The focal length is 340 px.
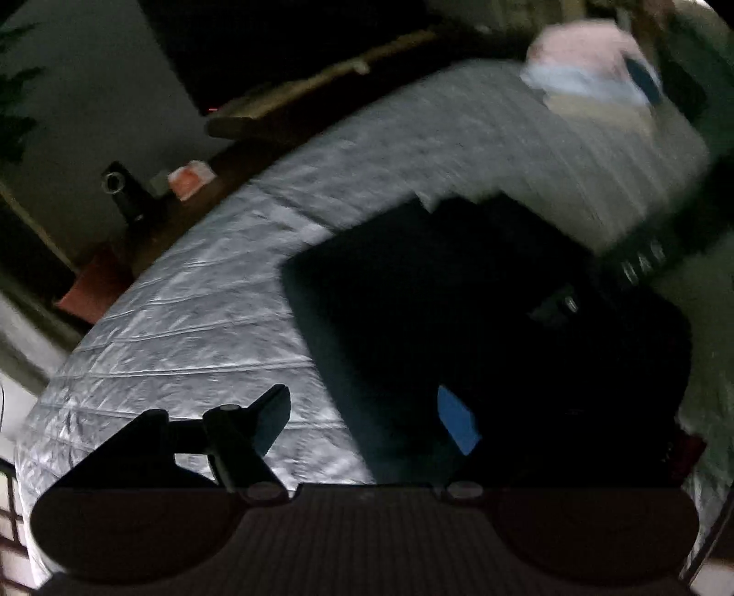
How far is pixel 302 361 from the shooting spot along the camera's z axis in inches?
9.56

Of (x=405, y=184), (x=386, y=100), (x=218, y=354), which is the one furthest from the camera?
(x=386, y=100)

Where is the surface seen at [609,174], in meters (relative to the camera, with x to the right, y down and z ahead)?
(0.243, -0.135, 0.254)

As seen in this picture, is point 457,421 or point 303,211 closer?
point 457,421

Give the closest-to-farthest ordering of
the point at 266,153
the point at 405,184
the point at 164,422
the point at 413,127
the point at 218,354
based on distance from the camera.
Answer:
the point at 164,422 < the point at 218,354 < the point at 405,184 < the point at 413,127 < the point at 266,153

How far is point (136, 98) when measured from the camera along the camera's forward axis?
2.564 ft

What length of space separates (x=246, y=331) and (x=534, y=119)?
42.1cm

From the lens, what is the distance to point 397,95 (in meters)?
0.517

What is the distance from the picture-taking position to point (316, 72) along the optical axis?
84.5cm

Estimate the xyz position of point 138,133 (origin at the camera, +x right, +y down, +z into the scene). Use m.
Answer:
(-0.762, -0.602, 0.854)

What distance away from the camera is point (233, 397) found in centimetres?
24.3

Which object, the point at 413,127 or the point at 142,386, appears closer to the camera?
the point at 142,386

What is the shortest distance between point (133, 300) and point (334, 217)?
0.299m

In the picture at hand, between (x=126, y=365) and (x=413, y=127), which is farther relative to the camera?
(x=413, y=127)

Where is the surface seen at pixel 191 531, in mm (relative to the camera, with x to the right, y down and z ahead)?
(-30, 38, 45)

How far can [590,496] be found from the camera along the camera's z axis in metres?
0.050

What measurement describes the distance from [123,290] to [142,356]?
23.93 inches

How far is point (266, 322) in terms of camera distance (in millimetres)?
279

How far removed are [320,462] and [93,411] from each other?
30.3 cm

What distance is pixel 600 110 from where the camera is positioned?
301 millimetres

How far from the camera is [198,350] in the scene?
0.286 m

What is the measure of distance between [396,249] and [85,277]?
808 millimetres

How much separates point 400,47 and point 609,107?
0.869 metres
